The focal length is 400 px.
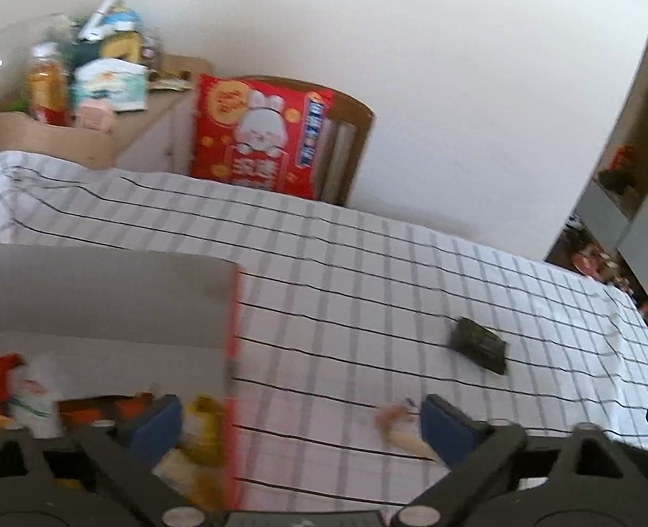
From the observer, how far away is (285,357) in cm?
37.8

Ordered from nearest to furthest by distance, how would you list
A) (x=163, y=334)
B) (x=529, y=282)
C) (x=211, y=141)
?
(x=163, y=334), (x=529, y=282), (x=211, y=141)

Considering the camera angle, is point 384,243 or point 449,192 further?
point 449,192

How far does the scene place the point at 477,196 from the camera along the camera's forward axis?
124.6 centimetres

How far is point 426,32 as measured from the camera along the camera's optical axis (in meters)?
0.94

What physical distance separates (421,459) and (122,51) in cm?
98.0

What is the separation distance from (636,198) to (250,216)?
106.57 inches

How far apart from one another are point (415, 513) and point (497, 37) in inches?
47.32

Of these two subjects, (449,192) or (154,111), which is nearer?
(154,111)

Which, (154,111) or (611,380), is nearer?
(611,380)

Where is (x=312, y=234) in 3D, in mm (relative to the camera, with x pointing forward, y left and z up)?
(539, 15, 38)

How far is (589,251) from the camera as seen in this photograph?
2277 mm

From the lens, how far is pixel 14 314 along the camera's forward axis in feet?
0.99

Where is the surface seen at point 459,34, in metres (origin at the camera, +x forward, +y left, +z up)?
(0.936, -0.375, 0.638)

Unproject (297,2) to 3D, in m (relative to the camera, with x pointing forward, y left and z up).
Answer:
(0.910, 0.061, 0.698)

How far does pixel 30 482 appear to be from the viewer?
0.175ft

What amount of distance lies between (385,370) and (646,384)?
45.7 cm

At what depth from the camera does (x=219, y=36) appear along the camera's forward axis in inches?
38.06

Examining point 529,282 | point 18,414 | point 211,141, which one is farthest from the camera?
point 211,141

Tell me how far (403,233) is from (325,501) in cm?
40.7

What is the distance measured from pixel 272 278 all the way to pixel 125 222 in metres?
0.22

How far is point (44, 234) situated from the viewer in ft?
1.43

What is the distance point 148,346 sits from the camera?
34.6 cm
